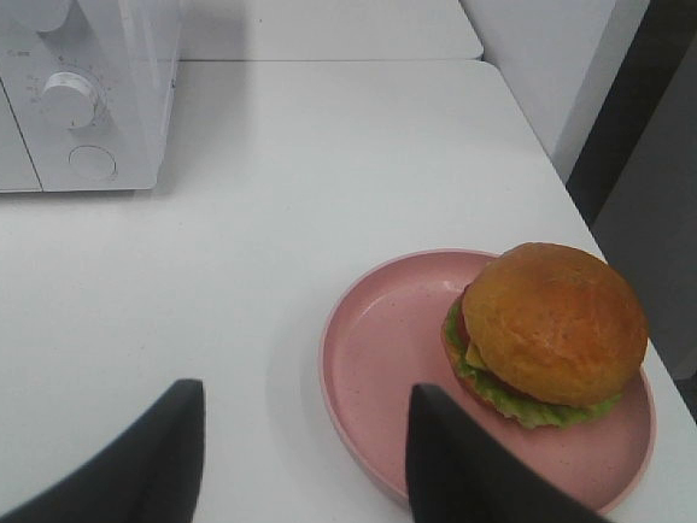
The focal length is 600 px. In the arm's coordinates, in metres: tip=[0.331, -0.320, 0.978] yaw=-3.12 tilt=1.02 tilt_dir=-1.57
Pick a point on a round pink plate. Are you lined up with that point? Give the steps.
Round pink plate: pixel (390, 350)
Where the gripper would land if lowered vertically: below the image
Gap right in the image ≈ 0.070 m
Gap up in the image ≈ 0.158 m
Image right, in the arm's axes = (cos(yaw), sin(yaw)) = (cos(-3.12), sin(-3.12)) = (-1.000, -0.022)
Image up, in the arm's axes = (-sin(yaw), cos(yaw)) = (0.022, -1.000)
Move = gap right × image right + gap up × image up = 0.070 × (-1.000, -0.022) + 0.158 × (0.022, -1.000) = (-0.067, -0.160) m
New position = tip + move = (0.331, -0.320) + (-0.067, -0.160) = (0.264, -0.480) m
Distance to move = √((-0.067)² + (-0.160)²) = 0.173 m
Lined up (within 0.02 m)? 0.173 ≥ 0.02, so no
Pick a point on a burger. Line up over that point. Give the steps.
Burger: pixel (548, 331)
Where the gripper would land if lowered vertically: below the image
Gap right in the image ≈ 0.141 m
Gap up in the image ≈ 0.125 m
Image right, in the arm's axes = (cos(yaw), sin(yaw)) = (cos(-3.12), sin(-3.12)) = (-1.000, -0.022)
Image up, in the arm's axes = (-sin(yaw), cos(yaw)) = (0.022, -1.000)
Move = gap right × image right + gap up × image up = 0.141 × (-1.000, -0.022) + 0.125 × (0.022, -1.000) = (-0.138, -0.128) m
New position = tip + move = (0.331, -0.320) + (-0.138, -0.128) = (0.193, -0.448) m
Distance to move = √((-0.138)² + (-0.128)²) = 0.188 m
Lined up before moving (within 0.02 m)? 0.188 ≥ 0.02, so no
